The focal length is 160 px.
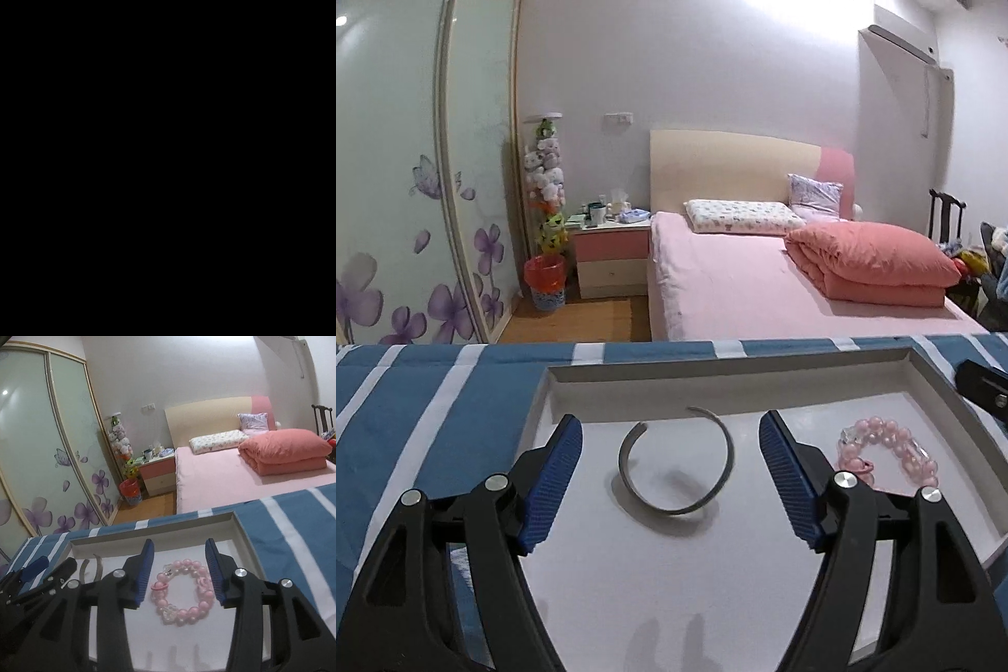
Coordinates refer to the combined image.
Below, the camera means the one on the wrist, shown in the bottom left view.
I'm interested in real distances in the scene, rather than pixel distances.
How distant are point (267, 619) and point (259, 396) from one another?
2405 millimetres

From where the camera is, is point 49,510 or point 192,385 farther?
point 192,385

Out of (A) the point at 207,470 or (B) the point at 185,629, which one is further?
(A) the point at 207,470

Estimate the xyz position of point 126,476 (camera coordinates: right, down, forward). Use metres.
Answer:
(-0.553, -0.372, 2.070)

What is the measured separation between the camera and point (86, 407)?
1.517 metres

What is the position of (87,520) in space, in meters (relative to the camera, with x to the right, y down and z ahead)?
(-0.798, 0.154, 1.423)

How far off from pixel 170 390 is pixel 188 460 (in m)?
1.042

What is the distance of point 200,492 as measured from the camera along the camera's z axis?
0.981 m

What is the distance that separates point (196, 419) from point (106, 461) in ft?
4.198

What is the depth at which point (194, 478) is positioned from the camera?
1.164 metres

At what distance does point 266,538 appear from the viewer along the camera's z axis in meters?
0.201

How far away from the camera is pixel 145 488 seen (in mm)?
2141

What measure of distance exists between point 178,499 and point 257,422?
1.557 meters

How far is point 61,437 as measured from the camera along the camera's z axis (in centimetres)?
115.7

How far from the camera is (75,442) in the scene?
1347 mm

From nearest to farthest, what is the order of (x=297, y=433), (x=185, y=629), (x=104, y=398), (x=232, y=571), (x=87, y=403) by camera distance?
1. (x=232, y=571)
2. (x=185, y=629)
3. (x=297, y=433)
4. (x=87, y=403)
5. (x=104, y=398)

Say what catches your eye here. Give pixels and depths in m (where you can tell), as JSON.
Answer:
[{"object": "bed", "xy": [219, 483], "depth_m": 0.999}, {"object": "pink bead bracelet", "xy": [183, 592]}]

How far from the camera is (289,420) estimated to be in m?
1.618
